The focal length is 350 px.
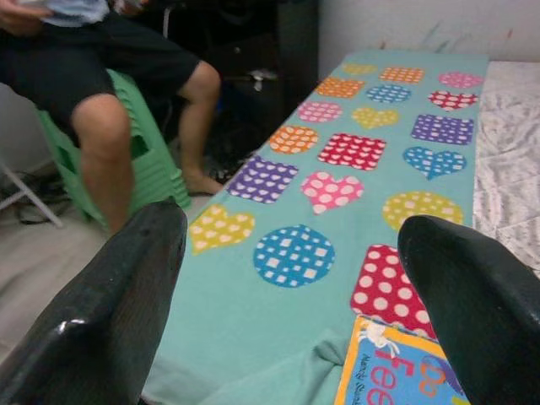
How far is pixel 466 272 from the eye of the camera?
0.073m

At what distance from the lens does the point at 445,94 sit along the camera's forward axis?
1009 mm

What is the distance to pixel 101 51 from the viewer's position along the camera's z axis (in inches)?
38.04

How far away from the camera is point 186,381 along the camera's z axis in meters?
0.438

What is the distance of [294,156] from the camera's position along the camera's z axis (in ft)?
2.671

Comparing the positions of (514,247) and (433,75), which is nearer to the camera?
(514,247)

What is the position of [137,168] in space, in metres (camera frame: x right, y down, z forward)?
(-0.454, -0.116, 1.153)

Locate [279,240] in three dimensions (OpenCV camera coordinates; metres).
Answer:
(0.014, 0.068, 0.604)

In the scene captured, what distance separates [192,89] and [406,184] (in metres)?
0.736

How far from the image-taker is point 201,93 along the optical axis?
3.634 feet

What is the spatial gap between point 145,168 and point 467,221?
979mm

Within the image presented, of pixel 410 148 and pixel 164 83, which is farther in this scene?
pixel 164 83

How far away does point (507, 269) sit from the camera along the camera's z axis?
0.067 metres

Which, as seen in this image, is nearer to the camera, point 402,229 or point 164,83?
point 402,229

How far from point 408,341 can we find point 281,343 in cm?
16.2

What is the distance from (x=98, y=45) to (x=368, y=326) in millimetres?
998

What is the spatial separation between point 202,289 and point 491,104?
3.024 feet

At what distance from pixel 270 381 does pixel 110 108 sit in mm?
752

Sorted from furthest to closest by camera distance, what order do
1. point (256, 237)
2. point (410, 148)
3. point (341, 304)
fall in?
1. point (410, 148)
2. point (256, 237)
3. point (341, 304)

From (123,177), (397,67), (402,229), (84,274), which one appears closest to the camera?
(84,274)

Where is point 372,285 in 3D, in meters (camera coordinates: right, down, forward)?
(0.150, 0.124, 0.510)

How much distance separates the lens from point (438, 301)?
8.3 cm

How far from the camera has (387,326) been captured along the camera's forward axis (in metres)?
0.444
